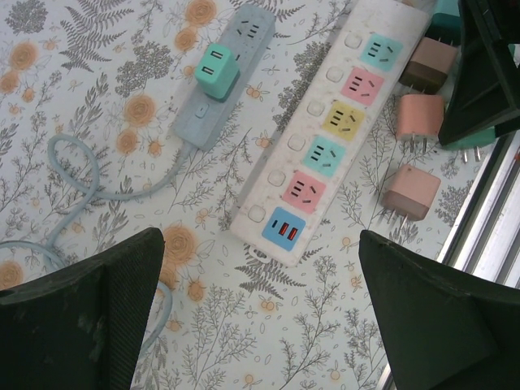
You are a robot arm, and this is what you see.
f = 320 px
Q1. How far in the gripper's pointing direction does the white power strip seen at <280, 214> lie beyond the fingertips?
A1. 111 millimetres.

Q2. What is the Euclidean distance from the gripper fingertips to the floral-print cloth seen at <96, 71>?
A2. 381 millimetres.

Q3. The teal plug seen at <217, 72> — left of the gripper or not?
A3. Yes.

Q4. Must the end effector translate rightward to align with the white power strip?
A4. Yes.

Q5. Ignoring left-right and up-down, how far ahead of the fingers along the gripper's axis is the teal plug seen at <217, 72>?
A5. 205 millimetres.

